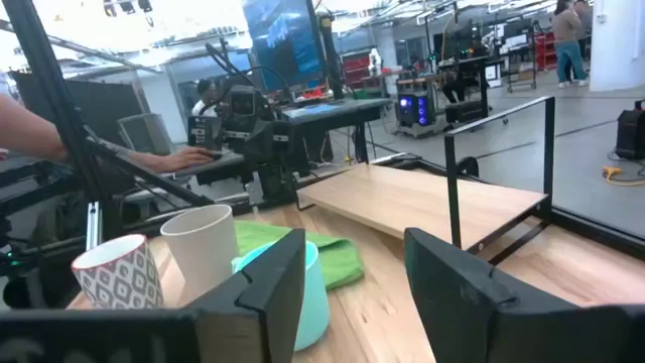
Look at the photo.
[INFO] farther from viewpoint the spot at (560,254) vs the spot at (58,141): The spot at (58,141)
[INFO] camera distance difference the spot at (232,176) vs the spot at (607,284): 76.7 cm
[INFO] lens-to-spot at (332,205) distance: 57.8 cm
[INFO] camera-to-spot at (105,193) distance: 69.1 cm
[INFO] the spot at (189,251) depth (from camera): 41.9 cm
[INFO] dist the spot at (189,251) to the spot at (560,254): 46.2 cm
